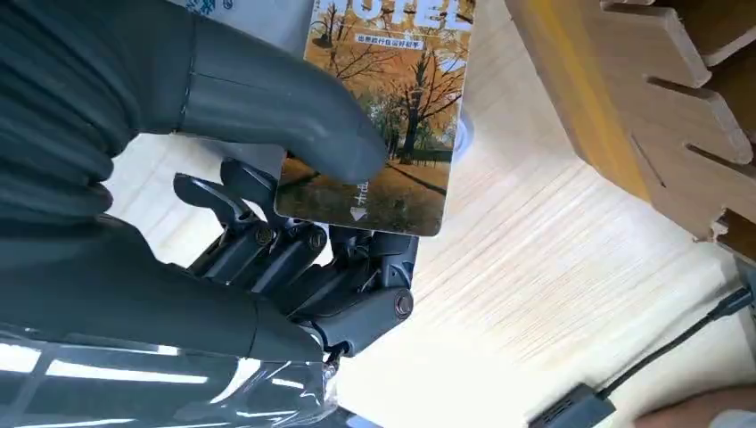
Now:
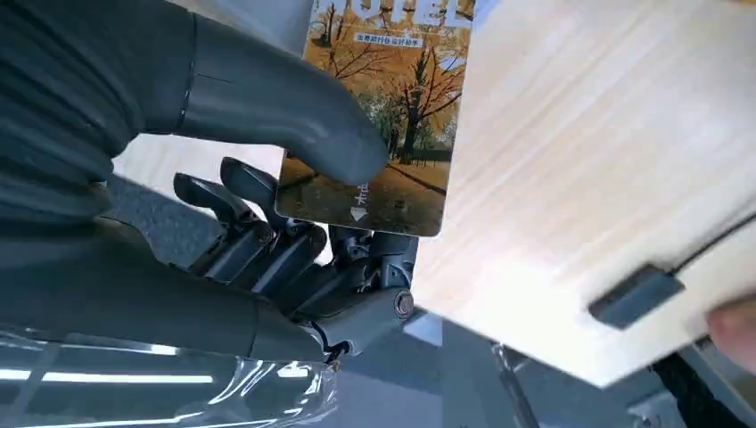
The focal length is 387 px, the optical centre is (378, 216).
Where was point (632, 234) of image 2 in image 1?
[567, 355]
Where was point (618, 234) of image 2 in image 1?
[554, 355]
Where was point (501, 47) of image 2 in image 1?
[455, 193]
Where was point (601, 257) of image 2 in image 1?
[539, 374]
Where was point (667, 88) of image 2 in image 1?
[592, 235]
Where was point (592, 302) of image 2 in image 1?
[531, 419]
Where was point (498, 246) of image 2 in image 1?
[445, 360]
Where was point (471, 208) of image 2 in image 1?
[421, 323]
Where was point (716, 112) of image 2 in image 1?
[631, 257]
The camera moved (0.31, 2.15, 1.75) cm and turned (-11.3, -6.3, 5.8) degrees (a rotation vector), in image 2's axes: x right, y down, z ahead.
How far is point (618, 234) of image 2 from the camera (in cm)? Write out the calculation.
Same point in image 1: (554, 355)
Lens distortion: small
Without the rotation = (554, 355) rotated by (11.3, 6.3, -5.8) degrees = (608, 259)
Shift in y = 259 - 234 = 25 px
Pixels from centre = 259 - 216 = 43 px
Depth = (focal length * move down - pixels from centre * move ahead) / shift = (387 * 2.15 - 43 * 1.75) / 25 = (832.05 - 75.25) / 25 = 756.8 / 25 = 30.3 cm
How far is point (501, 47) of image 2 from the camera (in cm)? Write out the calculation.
Same point in image 1: (455, 193)
Lens distortion: small
Without the rotation = (455, 193) rotated by (11.3, 6.3, -5.8) degrees = (497, 102)
Shift in y = 102 - 47 = 55 px
Pixels from centre = 102 - 216 = -114 px
Depth = (focal length * move down - pixels from centre * move ahead) / shift = (387 * 2.15 - (-114) * 1.75) / 55 = (832.05 - (-199.5)) / 55 = 1031.55 / 55 = 18.8 cm
